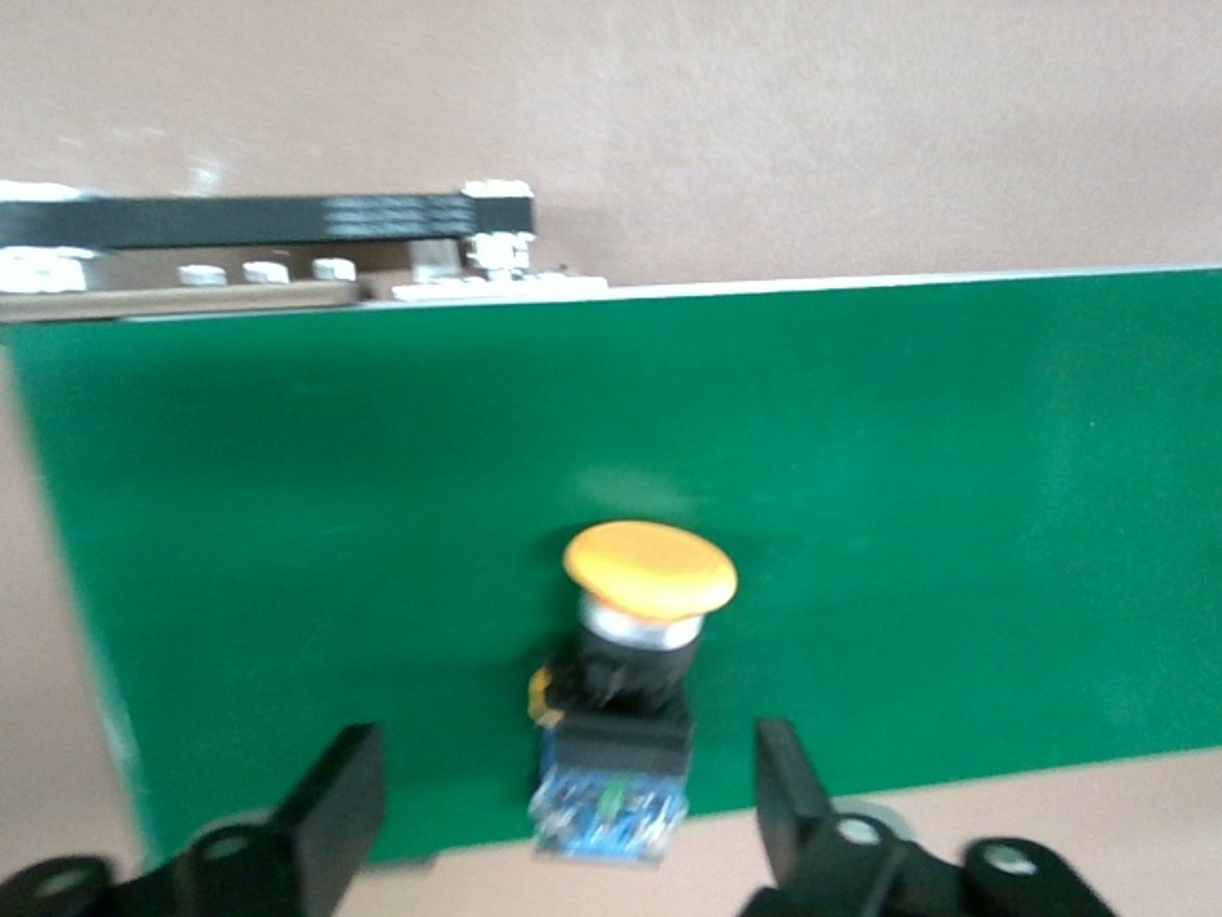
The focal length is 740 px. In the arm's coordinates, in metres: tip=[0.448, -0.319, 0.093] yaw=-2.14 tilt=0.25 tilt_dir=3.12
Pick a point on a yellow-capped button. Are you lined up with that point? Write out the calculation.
Yellow-capped button: at (640, 669)
Going straight down, the gripper lands at: (566, 706)
Error right in the image ≈ 0.018 m
Error up in the image ≈ 0.008 m
Image right, in the arm's axes = (cos(yaw), sin(yaw)) = (cos(-2.14), sin(-2.14)) = (-0.539, -0.842)
Image up, in the arm's axes = (-sin(yaw), cos(yaw)) = (0.842, -0.539)
Move = error right × image right + error up × image up = 0.018 × (-0.539, -0.842) + 0.008 × (0.842, -0.539) = (-0.003, -0.019) m
Target = tip + move = (0.448, -0.319) + (-0.003, -0.019) = (0.445, -0.338) m
Distance to move = √((-0.003)² + (-0.019)²) = 0.019 m
Lined up (within 0.02 m)? 0.019 < 0.02, so yes
